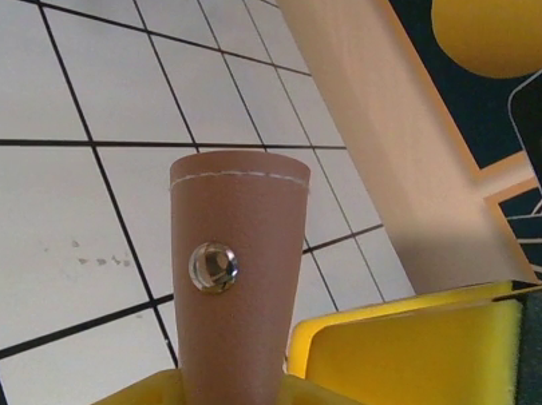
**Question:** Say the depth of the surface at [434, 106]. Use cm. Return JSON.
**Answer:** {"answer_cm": 65.4}

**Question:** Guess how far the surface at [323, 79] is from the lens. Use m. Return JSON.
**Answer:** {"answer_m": 0.713}

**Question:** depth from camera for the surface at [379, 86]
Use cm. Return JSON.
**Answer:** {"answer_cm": 68.1}

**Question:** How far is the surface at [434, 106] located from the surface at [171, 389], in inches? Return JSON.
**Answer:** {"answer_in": 24.6}

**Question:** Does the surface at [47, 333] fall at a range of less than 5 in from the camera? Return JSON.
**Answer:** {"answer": false}

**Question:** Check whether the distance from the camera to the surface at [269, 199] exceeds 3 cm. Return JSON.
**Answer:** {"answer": true}

